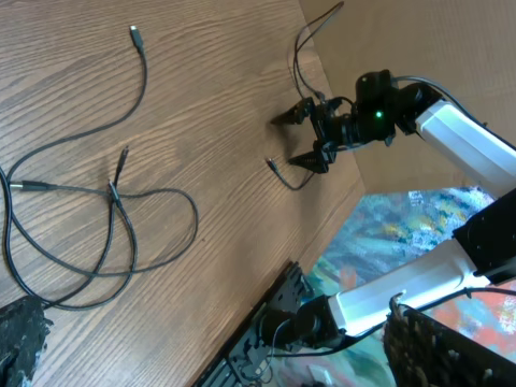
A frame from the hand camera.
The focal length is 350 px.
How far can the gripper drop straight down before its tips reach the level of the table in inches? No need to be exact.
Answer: 15
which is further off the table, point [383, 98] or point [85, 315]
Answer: point [383, 98]
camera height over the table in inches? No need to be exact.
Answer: 18
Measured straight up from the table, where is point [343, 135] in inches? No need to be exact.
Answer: 6
